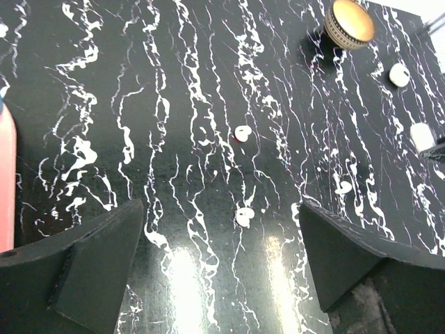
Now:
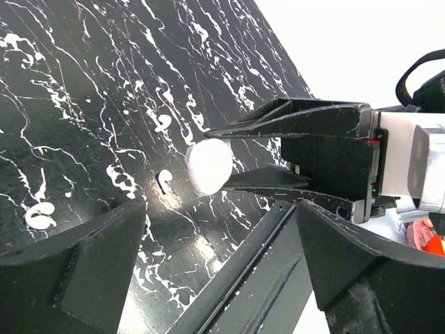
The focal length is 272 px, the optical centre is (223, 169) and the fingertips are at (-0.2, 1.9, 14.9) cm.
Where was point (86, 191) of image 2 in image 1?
[274, 213]
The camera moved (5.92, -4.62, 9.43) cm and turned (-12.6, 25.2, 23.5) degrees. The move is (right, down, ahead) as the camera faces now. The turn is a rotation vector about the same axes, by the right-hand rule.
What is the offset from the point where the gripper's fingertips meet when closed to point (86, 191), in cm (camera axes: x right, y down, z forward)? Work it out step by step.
In image 1: (274, 213)
Lens distortion: small
With the camera's turn undone = (274, 213) rotated by (12.6, -25.2, -23.5) degrees = (156, 154)
Parallax in x = 156 - 86 = 70 px
Pixels from centre = 156 - 223 = -67 px
Depth = (focal length * move right - pixels from centre * move ahead) / parallax = (272 * 5.92 - (-67) * 9.43) / 70 = (1610.24 - (-631.81)) / 70 = 2242.05 / 70 = 32.0 cm
Right of the camera ~ -16.3 cm
Down from the camera ~ 2.6 cm
From the fingertips = (right, down, depth) - fingertips = (-16.3, 2.6, 32.0) - (-0.2, 1.9, 14.9) = (-16.1, 0.7, 17.1) cm
Between the fingers? no
